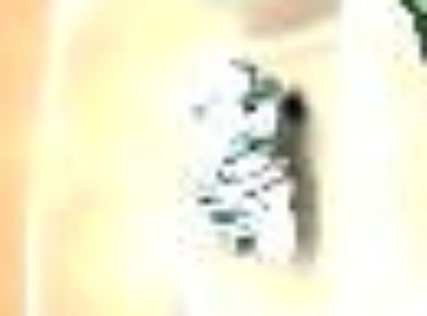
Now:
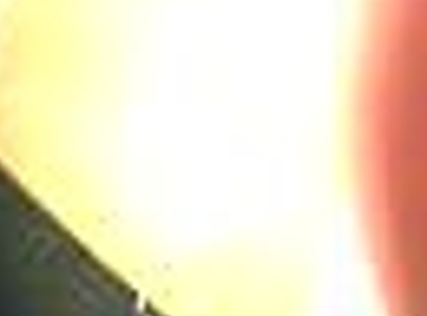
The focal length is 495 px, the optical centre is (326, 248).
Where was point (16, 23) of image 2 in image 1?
out of view
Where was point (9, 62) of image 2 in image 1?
out of view
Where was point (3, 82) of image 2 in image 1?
out of view
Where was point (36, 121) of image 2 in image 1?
out of view
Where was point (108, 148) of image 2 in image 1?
out of view
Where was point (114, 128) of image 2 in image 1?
out of view
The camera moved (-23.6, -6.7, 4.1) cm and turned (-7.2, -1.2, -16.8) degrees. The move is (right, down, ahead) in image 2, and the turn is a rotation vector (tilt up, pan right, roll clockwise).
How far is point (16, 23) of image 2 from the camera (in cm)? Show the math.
In image 1: out of view, so can't triangulate
Estimated depth ≈ 97.4 cm
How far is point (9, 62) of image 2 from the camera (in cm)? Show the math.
In image 1: out of view, so can't triangulate
Estimated depth ≈ 96.0 cm
